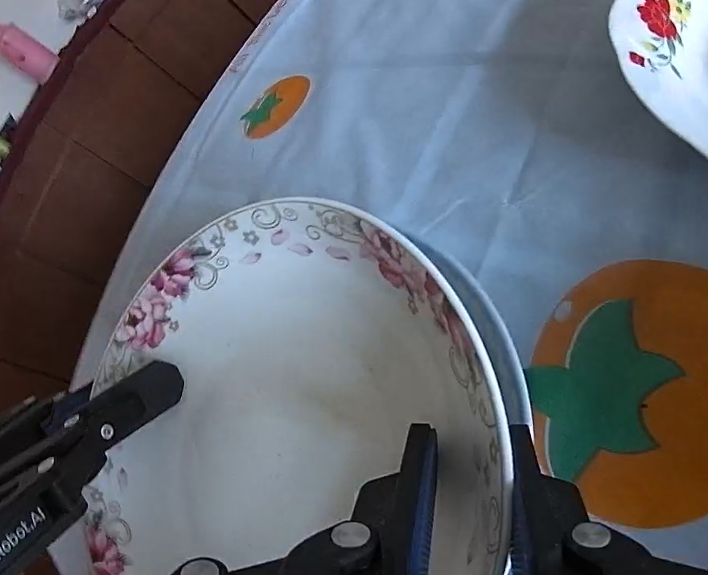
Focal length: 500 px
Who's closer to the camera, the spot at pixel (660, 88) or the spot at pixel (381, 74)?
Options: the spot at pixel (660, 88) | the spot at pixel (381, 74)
the spot at pixel (660, 88)
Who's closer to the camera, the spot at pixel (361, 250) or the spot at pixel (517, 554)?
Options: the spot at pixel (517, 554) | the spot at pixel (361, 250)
the spot at pixel (517, 554)
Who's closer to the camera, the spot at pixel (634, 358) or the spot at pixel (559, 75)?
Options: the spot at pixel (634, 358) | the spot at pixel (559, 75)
the spot at pixel (634, 358)
